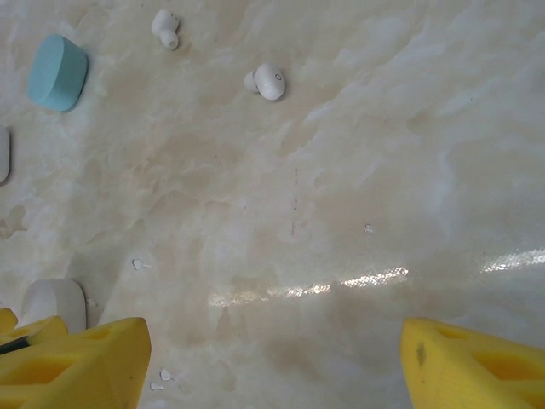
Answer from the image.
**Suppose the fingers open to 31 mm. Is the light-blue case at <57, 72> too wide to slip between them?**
yes

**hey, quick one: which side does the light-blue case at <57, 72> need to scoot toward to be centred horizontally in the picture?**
right

